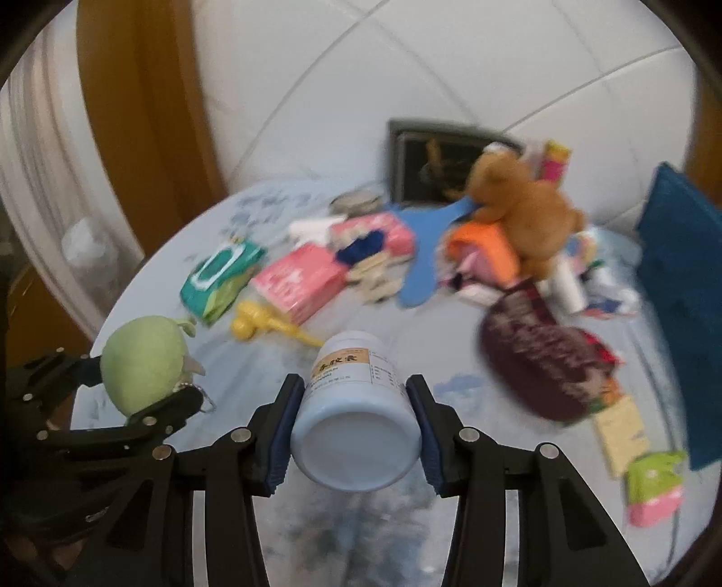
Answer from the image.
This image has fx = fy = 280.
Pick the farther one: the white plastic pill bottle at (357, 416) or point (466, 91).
Point (466, 91), I'd say.
